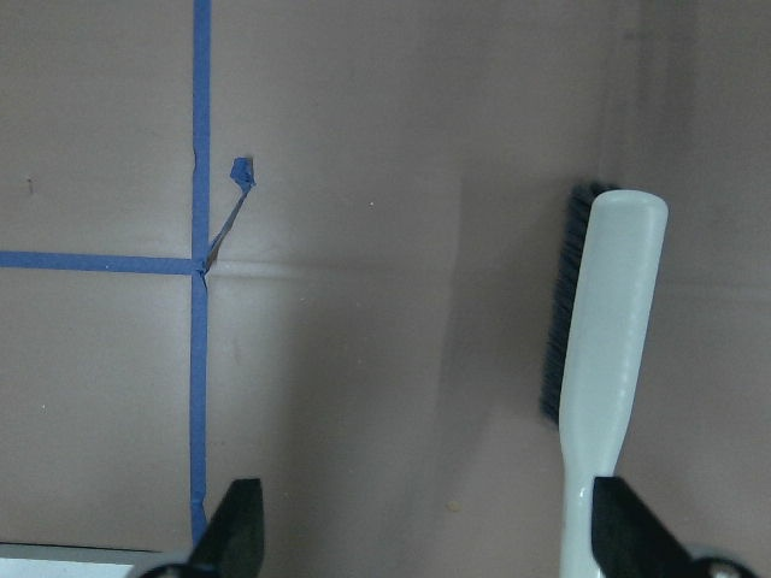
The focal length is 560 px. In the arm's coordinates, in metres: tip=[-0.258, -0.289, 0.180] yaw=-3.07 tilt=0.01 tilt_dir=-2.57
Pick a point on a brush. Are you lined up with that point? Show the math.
Brush: pixel (614, 235)
Where the gripper would land: (407, 350)
Gap right in the picture ≈ 0.104 m
Gap up in the picture ≈ 0.070 m
Picture right, in the arm's axes = (cos(yaw), sin(yaw)) = (cos(-3.07), sin(-3.07)) = (-0.997, -0.072)
Picture up, in the arm's axes = (-sin(yaw), cos(yaw)) = (0.072, -0.997)
Move = gap right · picture right + gap up · picture up = 0.104 · (-0.997, -0.072) + 0.070 · (0.072, -0.997) = (-0.099, -0.077) m
Target = tip + move = (-0.258, -0.289) + (-0.099, -0.077) = (-0.357, -0.366) m
Distance to move = √((-0.099)² + (-0.077)²) = 0.125 m
Lined up (within 0.02 m)? 0.125 ≥ 0.02, so no
